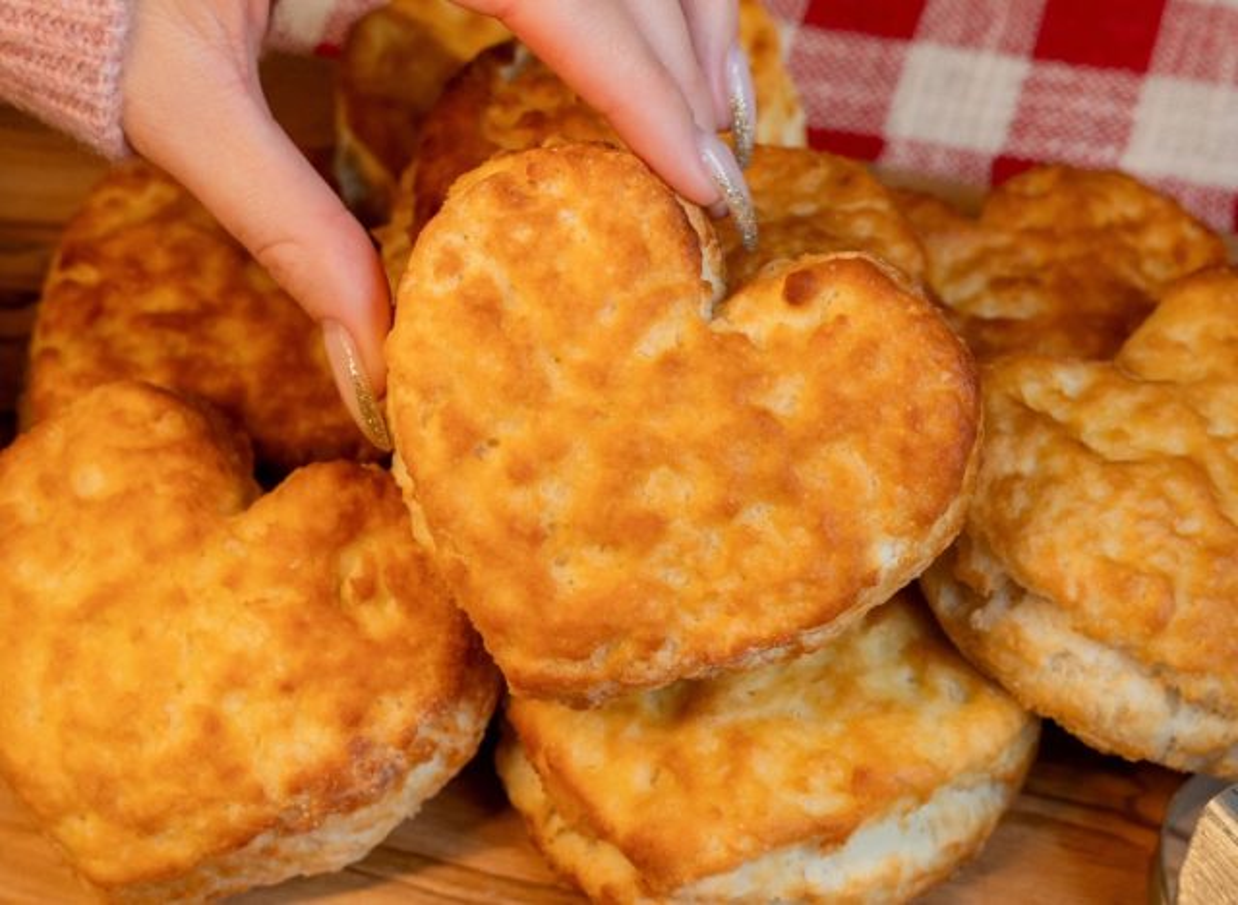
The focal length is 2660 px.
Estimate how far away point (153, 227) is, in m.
0.451
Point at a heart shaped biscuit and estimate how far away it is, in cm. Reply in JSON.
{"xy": [660, 430], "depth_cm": 34.8}
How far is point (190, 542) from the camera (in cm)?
38.3
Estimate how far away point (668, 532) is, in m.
0.346
